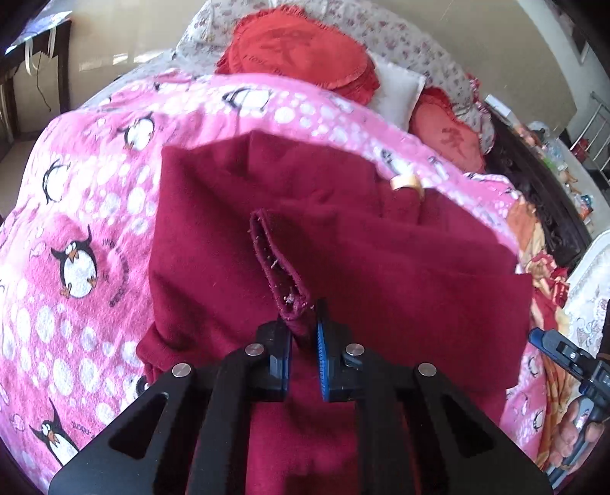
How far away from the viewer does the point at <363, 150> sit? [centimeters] 23.7 cm
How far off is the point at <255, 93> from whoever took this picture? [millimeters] 212 mm
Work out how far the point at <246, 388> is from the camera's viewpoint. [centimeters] 6.1 cm
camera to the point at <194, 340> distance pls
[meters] 0.114 m
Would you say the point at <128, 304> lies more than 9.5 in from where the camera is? No
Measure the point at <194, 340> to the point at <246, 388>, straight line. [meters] 0.070 m
